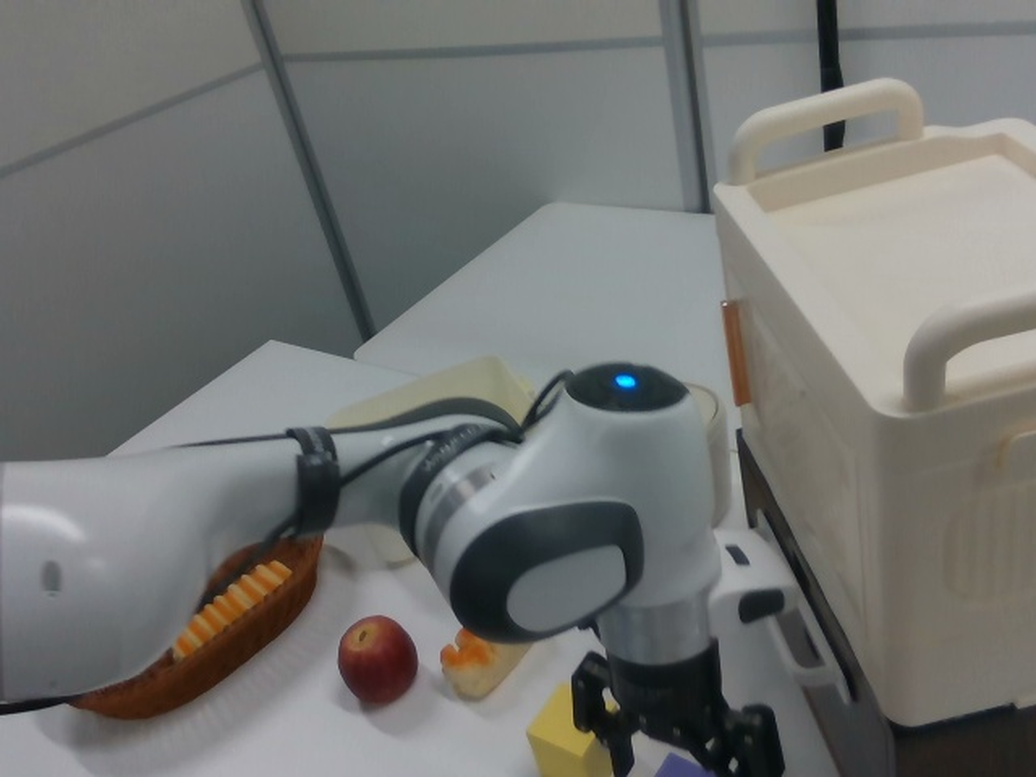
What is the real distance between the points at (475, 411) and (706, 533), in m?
0.161
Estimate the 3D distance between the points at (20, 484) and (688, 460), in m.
0.333
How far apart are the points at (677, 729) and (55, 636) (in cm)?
40.3
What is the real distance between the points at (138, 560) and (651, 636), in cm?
30.1
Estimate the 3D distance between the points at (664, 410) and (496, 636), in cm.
15.4
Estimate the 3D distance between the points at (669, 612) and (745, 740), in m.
0.124
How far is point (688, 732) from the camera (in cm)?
65.6
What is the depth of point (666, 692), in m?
0.621
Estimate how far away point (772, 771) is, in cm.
65.8
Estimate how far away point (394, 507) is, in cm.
60.3
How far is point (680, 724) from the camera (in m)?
0.657
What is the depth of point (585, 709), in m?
0.712
